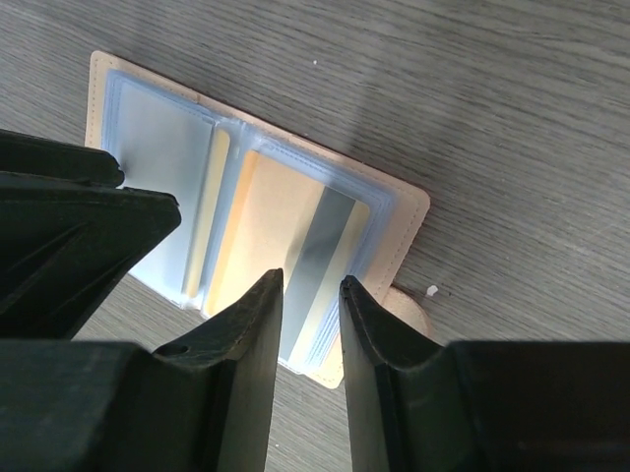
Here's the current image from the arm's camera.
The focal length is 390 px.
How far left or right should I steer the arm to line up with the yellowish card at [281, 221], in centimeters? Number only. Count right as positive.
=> -1.2
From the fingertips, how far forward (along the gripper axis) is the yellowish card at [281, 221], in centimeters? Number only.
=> 2.5
